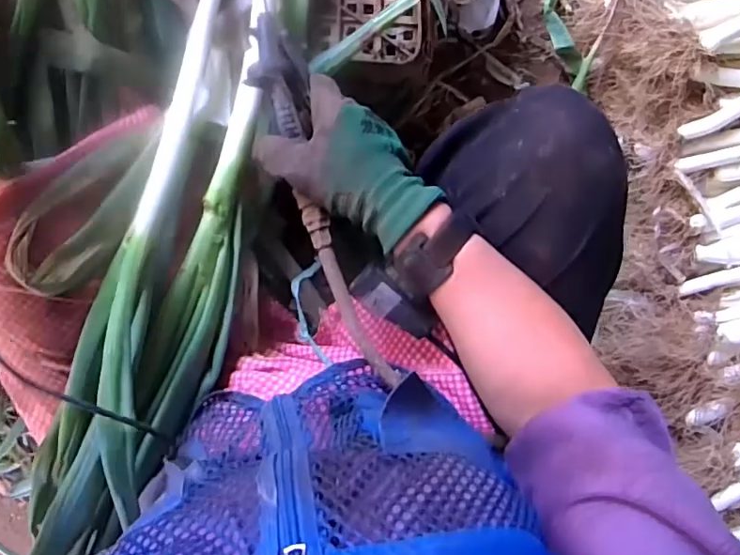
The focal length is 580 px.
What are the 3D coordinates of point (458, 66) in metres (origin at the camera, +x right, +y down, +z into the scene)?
(0.149, -0.311, 0.846)

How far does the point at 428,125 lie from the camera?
817 mm

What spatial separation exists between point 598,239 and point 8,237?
1.497 feet

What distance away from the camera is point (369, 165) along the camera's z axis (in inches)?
16.50

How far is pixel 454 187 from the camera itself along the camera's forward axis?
478 mm

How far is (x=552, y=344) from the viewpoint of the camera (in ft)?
1.265

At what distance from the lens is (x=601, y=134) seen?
1.356 ft

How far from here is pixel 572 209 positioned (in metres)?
0.416

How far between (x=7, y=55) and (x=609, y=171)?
57.8 centimetres

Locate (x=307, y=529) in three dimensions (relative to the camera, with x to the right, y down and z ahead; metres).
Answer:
(-0.021, 0.118, 0.253)

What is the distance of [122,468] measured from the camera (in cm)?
34.9

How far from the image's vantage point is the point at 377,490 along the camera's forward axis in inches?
11.22

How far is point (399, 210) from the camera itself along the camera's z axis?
1.350ft

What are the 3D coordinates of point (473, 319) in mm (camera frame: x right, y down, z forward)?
(74, 30, 403)
